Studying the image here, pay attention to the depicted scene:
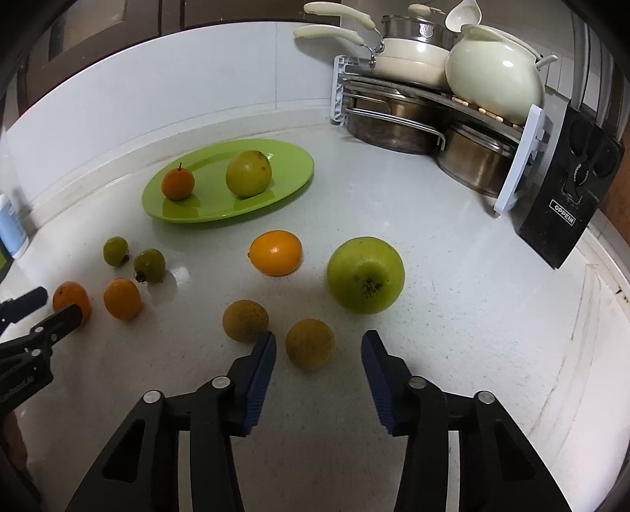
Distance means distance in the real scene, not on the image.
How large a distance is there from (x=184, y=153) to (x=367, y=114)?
33.2 centimetres

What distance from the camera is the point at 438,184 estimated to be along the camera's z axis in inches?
12.17

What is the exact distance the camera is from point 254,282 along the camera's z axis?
17.7 centimetres

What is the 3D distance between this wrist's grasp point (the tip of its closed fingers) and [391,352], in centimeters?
5.1

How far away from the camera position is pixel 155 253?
0.537ft

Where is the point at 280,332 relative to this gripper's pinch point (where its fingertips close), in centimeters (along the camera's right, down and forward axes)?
(-2.6, 0.3, 2.2)

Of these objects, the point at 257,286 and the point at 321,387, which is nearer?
the point at 321,387

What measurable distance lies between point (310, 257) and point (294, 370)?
0.094 m

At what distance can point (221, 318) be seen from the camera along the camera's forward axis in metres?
0.155

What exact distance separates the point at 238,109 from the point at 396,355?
0.480m

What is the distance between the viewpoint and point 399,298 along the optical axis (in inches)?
6.79

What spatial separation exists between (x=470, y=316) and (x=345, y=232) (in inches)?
5.22

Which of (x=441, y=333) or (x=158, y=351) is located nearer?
(x=158, y=351)

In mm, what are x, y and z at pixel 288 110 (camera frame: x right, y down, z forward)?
(-62, -326, 415)

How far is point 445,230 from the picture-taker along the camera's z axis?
23.4cm

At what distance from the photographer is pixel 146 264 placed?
156 mm

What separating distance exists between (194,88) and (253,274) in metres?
0.390

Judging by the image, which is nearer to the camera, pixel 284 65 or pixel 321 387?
pixel 321 387

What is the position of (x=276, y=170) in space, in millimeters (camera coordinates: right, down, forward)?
(-53, -126, 285)

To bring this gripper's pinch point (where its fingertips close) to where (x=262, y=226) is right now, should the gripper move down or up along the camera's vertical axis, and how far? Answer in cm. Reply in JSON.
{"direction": "up", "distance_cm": 7.7}

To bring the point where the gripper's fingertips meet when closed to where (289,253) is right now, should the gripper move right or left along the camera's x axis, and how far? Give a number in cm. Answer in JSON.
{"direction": "left", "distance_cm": 2.1}

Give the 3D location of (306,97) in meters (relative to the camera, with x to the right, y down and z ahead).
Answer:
(-0.026, -0.370, 0.421)

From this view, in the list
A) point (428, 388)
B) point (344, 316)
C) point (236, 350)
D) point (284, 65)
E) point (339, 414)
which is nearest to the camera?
point (428, 388)

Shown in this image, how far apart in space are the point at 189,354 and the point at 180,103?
16.82 inches

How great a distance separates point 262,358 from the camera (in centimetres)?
9.2

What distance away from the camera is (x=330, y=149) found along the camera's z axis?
14.25 inches

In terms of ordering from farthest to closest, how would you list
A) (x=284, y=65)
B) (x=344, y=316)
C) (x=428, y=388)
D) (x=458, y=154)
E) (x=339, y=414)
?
(x=284, y=65) > (x=458, y=154) > (x=344, y=316) > (x=339, y=414) > (x=428, y=388)
